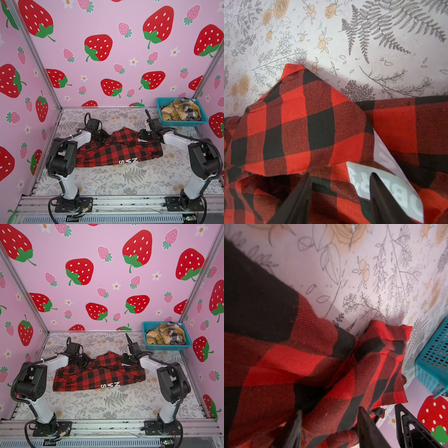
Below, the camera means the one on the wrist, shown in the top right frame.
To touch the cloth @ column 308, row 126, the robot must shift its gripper 4 cm to the left, 0 cm up and 6 cm forward.
